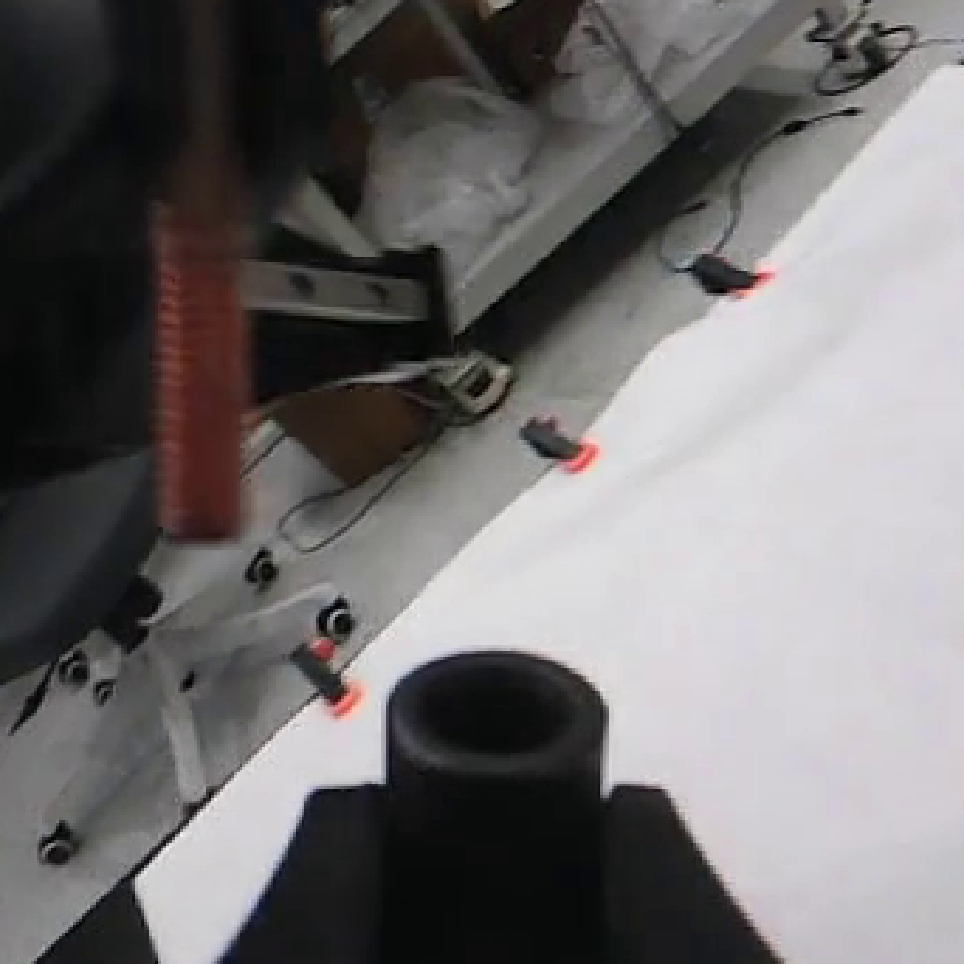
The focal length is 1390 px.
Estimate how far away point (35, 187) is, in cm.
12.7
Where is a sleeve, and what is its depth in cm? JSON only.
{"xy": [494, 909], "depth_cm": 10.4}
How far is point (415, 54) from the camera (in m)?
2.484
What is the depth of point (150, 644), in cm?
213.1
